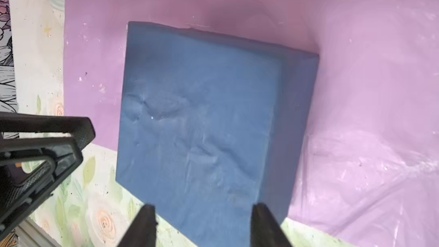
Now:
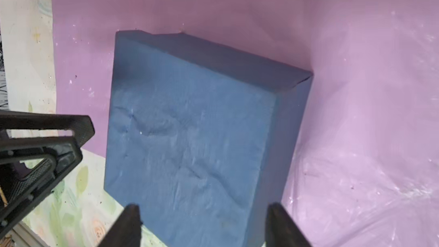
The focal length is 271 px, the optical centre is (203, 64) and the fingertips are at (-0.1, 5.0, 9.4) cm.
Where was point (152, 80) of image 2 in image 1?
[162, 64]
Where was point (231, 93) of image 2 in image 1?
[241, 67]
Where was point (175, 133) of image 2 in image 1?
[186, 113]
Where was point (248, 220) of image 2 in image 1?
[260, 191]
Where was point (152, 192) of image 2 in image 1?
[164, 177]
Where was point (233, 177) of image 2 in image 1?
[243, 149]
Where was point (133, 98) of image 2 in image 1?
[144, 84]
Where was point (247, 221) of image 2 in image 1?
[259, 192]
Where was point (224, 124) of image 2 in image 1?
[233, 97]
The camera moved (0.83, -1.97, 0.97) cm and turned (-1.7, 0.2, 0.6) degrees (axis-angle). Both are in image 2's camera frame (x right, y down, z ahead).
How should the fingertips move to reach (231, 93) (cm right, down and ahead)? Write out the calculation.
Same point in image 1: (241, 67)
Lens distortion: small
Corrected for the turn = (241, 67) rotated by (1.7, -0.2, -0.6) degrees = (240, 59)
Shift in y = 59 - 93 = -34 px
Pixels from centre = 59 - 64 = -5 px
Depth = (focal length · move down - pixels from centre · move ahead) / shift = (271 · (-1.97) - (-5) · 0.97) / (-34) = (-533.87 - (-4.85)) / (-34) = -529.02 / (-34) = 15.6 cm
Right of the camera = (x - centre x) · depth / focal length = (231 - 203) · 15.6 / 271 = 1.6 cm
Down from the camera = (y - centre y) · depth / focal length = (93 - 64) · 15.6 / 271 = 1.7 cm
From the fingertips = (right, down, depth) - fingertips = (1.6, 1.7, 15.6) - (-0.1, 5.0, 9.4) = (1.7, -3.3, 6.2) cm
Between the fingers? no
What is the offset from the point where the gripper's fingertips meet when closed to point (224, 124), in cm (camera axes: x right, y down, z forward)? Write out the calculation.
Same point in image 1: (233, 97)
Lens distortion: small
Corrected for the turn = (233, 97) rotated by (1.7, -0.2, -0.6) degrees = (232, 89)
Shift in y = 89 - 124 = -35 px
Pixels from centre = 89 - 64 = 25 px
Depth = (focal length · move down - pixels from centre · move ahead) / shift = (271 · (-1.97) - 25 · 0.97) / (-35) = (-533.87 - 24.25) / (-35) = -558.12 / (-35) = 15.9 cm
Right of the camera ≈ 1.2 cm
Down from the camera ≈ 3.3 cm
From the fingertips = (right, down, depth) - fingertips = (1.2, 3.3, 15.9) - (-0.1, 5.0, 9.4) = (1.3, -1.7, 6.5) cm
Between the fingers? no
